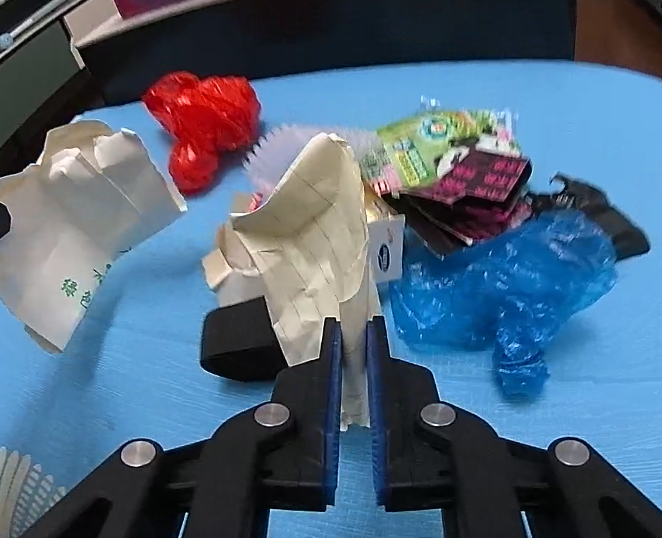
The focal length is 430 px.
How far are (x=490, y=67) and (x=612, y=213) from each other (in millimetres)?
209

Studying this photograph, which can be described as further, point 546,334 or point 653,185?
point 653,185

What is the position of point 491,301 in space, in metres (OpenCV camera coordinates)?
(0.066, 0.014, 0.171)

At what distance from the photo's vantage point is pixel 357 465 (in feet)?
0.57

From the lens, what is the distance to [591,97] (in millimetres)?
288

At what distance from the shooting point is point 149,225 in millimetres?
239

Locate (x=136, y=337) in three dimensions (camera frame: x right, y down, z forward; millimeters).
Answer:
(-120, 44, 248)

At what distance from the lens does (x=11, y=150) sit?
4.117ft

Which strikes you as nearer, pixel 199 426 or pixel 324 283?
pixel 324 283

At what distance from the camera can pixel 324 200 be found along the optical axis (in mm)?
135

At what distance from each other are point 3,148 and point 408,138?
1619 mm

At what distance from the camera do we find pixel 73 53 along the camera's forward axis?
1.21 metres

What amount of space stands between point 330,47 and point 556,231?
1.046 feet

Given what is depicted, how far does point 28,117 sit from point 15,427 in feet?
4.36

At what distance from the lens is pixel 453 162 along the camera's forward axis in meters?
0.26

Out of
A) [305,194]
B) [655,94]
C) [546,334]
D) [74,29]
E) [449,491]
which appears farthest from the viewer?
[74,29]

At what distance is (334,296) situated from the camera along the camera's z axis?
136 millimetres

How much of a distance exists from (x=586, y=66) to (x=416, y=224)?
27.1 centimetres

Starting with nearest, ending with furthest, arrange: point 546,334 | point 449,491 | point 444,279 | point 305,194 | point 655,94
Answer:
point 449,491 < point 305,194 < point 546,334 < point 444,279 < point 655,94

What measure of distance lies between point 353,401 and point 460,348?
8.6cm

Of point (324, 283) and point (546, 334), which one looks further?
point (546, 334)

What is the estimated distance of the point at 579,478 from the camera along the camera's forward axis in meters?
0.06

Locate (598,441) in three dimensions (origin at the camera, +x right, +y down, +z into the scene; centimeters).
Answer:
(11.3, 7.8, 15.1)
